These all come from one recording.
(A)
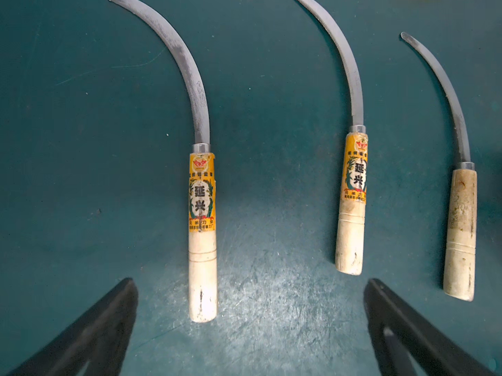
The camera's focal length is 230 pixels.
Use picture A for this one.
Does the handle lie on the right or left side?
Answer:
Right
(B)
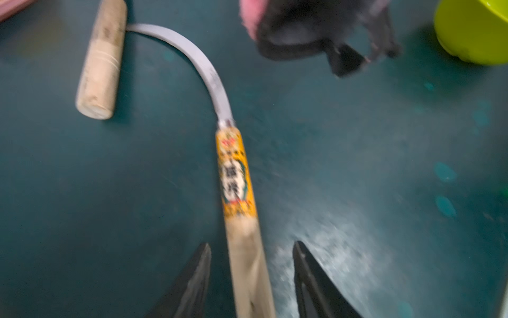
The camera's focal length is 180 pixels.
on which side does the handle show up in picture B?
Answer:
Left
